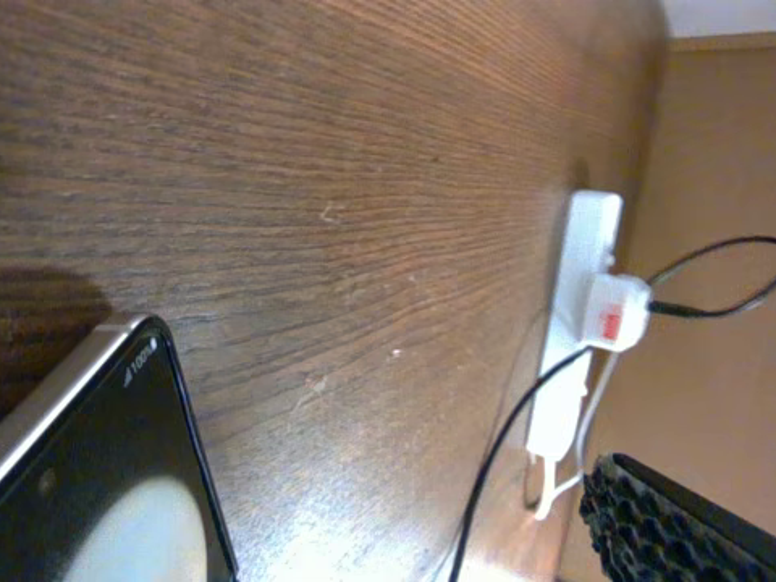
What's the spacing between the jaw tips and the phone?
4.6cm.
